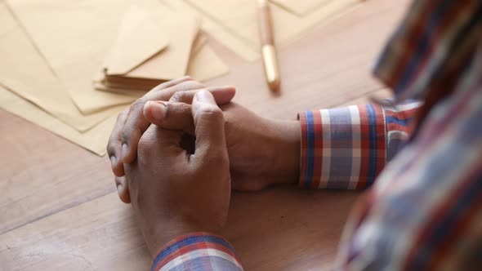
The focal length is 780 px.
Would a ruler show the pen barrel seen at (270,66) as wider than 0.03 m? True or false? false
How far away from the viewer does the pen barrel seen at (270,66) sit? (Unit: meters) 0.836 m
